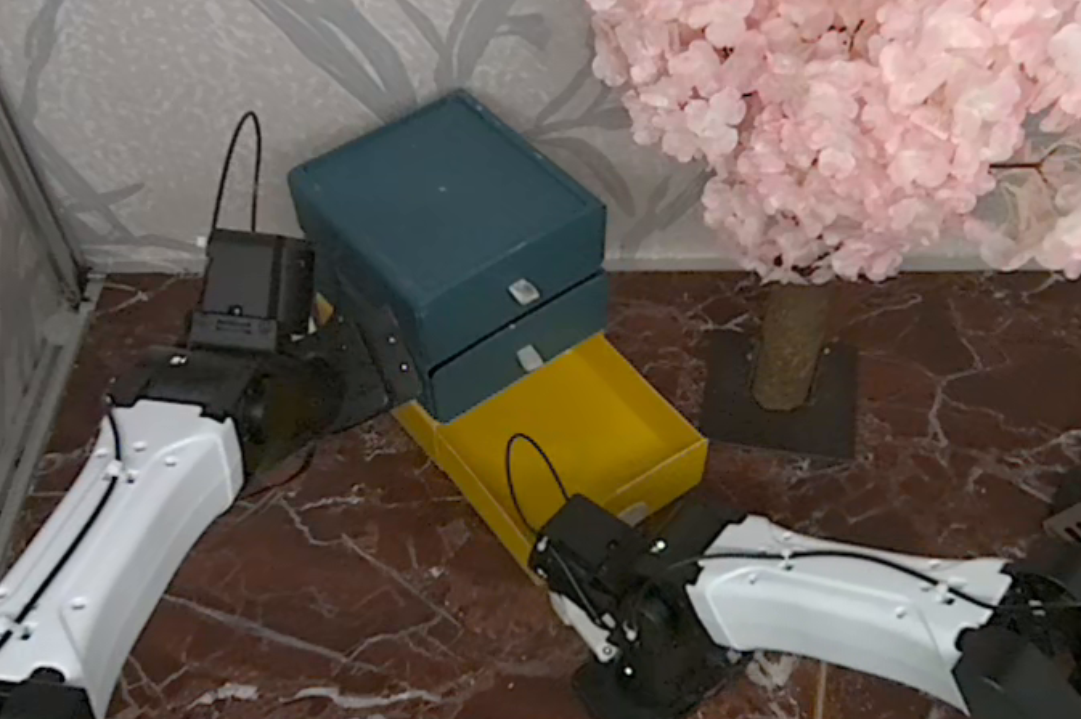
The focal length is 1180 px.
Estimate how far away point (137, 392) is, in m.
0.609
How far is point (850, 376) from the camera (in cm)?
114.7
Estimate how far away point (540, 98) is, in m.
1.121
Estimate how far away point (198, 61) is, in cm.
108.0
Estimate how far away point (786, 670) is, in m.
0.952
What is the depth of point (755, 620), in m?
0.642
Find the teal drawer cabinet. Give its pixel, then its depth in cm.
(493, 247), 93.5 cm
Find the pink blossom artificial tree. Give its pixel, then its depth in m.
(892, 29), 0.636 m
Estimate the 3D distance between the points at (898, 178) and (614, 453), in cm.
45.7
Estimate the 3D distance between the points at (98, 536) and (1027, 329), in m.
0.943
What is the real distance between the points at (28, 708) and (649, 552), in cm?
35.3
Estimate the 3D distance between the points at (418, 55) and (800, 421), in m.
0.490
